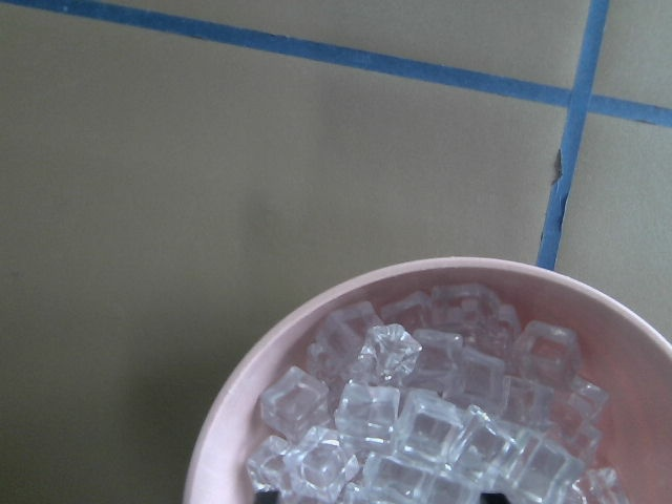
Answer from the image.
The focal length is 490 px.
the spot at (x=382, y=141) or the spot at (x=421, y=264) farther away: The spot at (x=382, y=141)
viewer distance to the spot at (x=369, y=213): 27.0 cm
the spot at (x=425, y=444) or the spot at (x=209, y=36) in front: The spot at (x=425, y=444)
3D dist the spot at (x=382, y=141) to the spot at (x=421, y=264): 11.8 cm
